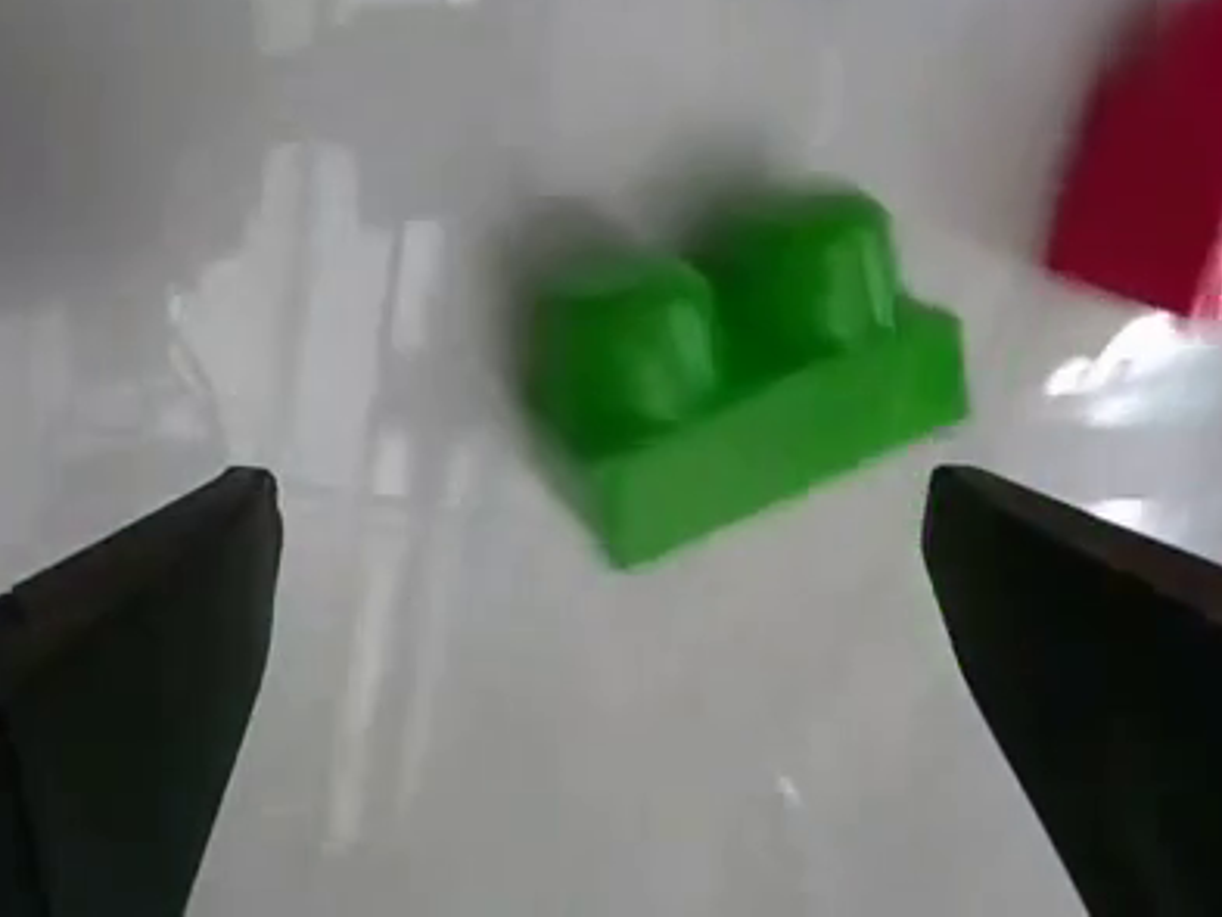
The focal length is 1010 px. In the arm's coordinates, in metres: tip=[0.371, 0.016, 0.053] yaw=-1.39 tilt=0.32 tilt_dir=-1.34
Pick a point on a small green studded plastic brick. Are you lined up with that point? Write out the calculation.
Small green studded plastic brick: pixel (735, 405)
Spot straight below the gripper: (465, 371)
Error right in the image: about 0.032 m
Error up in the image: about 0.001 m
Image right, in the arm's axes = (cos(yaw), sin(yaw)) = (cos(-1.39), sin(-1.39)) = (0.180, -0.984)
Image up, in the arm's axes = (-sin(yaw), cos(yaw)) = (0.984, 0.180)
Move = error right * image right + error up * image up = 0.032 * (0.180, -0.984) + 0.001 * (0.984, 0.180) = (0.007, -0.031) m
Target = tip + move = (0.371, 0.016) + (0.007, -0.031) = (0.378, -0.015) m
Distance to move = sqrt(0.007^2 + (-0.031)^2) = 0.032 m
Lined up (within 0.02 m)? 0.032 >= 0.02, so no
